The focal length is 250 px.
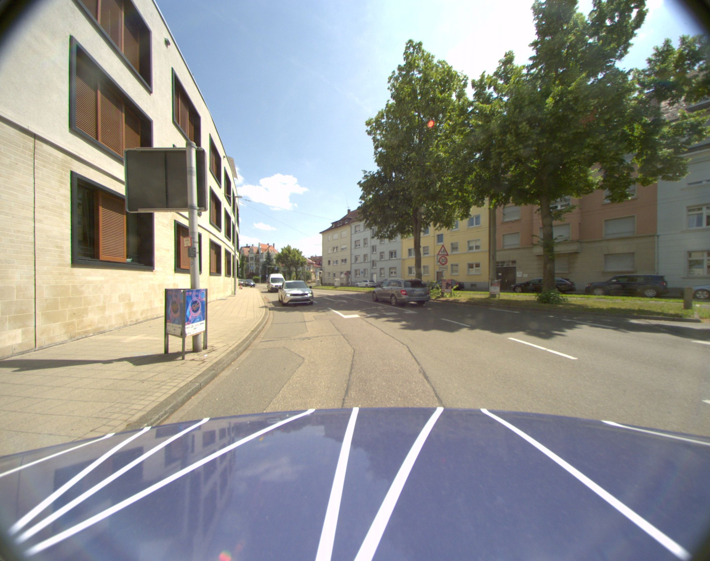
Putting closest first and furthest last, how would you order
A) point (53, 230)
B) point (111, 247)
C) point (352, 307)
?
point (53, 230) → point (111, 247) → point (352, 307)

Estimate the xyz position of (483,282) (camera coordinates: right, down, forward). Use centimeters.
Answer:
(1584, -14, 3107)

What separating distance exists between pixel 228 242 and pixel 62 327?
15.7 metres

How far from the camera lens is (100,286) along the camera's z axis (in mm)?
6394

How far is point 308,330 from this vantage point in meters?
8.12

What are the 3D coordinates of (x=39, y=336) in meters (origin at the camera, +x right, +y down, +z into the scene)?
(-6.27, 1.05, 4.94)

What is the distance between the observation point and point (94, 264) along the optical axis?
644cm

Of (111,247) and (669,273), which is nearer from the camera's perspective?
(111,247)

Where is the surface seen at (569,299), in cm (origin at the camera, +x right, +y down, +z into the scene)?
(1174, 90, 1374)

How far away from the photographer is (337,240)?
58297 millimetres

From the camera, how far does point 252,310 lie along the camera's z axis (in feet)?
41.1

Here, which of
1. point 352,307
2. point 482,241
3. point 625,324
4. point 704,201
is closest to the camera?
point 625,324

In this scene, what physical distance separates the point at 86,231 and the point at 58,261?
4.70 ft

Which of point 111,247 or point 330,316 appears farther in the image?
point 330,316

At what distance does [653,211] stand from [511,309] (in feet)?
67.5

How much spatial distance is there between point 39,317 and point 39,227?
1.77 m

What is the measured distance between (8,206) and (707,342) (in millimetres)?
14418

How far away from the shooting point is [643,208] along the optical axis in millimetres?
20512

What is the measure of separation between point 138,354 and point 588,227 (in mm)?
32437

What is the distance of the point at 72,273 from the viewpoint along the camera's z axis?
5.61m

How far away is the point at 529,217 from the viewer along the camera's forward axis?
88.7ft

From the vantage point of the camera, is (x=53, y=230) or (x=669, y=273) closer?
(x=53, y=230)

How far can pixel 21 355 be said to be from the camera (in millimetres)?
4647
